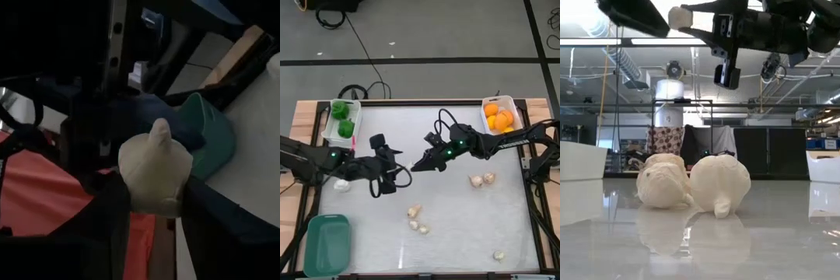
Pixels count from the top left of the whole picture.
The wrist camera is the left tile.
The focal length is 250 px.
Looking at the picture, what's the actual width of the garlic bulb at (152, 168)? I'd put it at 2.9 cm.
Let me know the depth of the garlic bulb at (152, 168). Somewhere near 9.8 cm.
